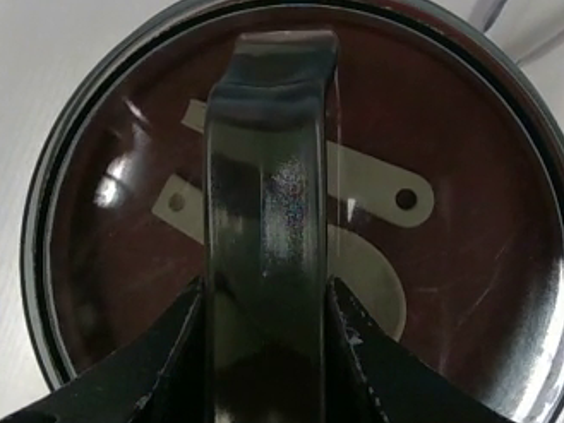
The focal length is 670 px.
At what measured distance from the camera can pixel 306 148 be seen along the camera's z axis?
122mm

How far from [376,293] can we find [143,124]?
0.07m

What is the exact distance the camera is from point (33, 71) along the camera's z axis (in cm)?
36.3

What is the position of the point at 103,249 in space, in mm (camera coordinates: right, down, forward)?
(-48, 10, 180)

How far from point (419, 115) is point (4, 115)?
0.903 ft

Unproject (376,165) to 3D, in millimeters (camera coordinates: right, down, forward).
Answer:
(24, -12, 168)

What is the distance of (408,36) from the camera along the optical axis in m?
0.16

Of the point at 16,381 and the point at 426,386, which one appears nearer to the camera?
the point at 426,386

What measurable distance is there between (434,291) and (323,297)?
2.11 inches

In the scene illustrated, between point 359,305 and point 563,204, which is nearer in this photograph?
point 359,305

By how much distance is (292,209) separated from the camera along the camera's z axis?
0.12m

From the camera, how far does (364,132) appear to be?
0.17 meters

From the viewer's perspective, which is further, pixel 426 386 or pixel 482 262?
pixel 482 262

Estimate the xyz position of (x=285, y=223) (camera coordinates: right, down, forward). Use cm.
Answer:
(0.1, 0.2, 12.2)

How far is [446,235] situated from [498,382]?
3.8cm

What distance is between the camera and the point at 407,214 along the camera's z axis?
0.17m

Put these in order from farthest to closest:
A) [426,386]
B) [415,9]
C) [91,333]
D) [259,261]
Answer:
1. [91,333]
2. [415,9]
3. [259,261]
4. [426,386]

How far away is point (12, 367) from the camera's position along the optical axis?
0.37 meters

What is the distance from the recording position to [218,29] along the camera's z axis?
0.17m

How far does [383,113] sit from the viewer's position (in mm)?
167

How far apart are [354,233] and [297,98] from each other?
5.1 centimetres

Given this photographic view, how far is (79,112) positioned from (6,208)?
0.22 m

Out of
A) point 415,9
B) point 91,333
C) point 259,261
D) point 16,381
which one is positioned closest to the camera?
point 259,261
